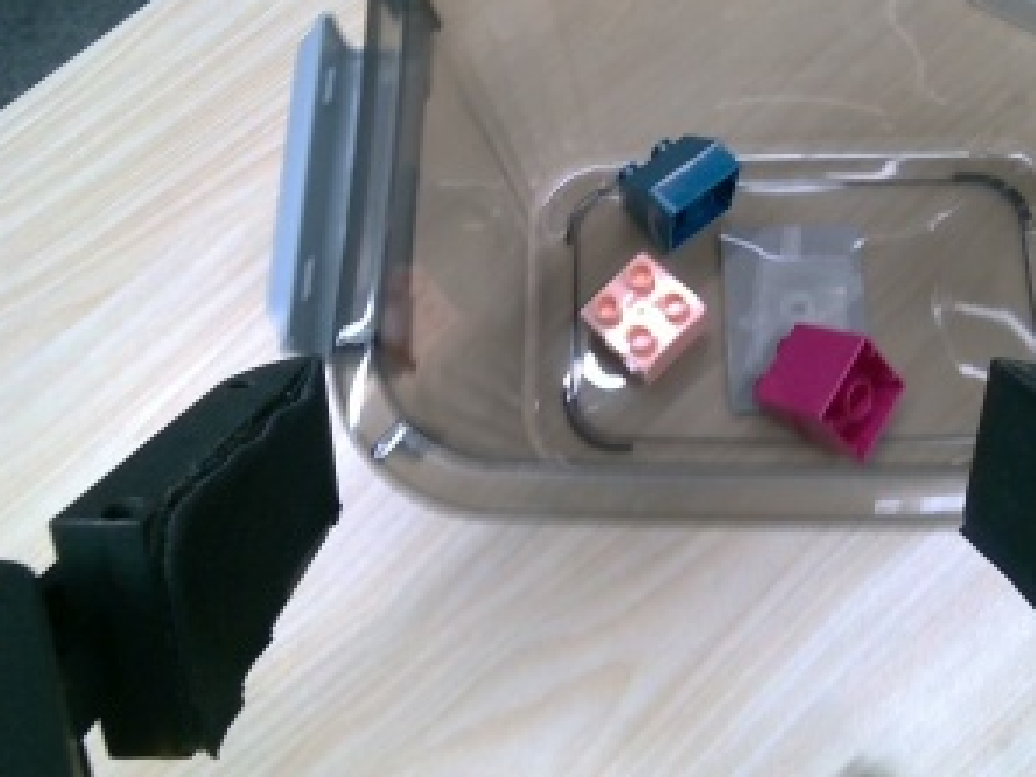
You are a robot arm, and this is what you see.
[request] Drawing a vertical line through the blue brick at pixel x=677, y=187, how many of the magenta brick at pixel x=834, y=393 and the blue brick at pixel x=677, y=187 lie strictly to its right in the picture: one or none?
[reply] one
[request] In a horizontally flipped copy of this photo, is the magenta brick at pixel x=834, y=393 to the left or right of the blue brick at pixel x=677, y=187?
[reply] left
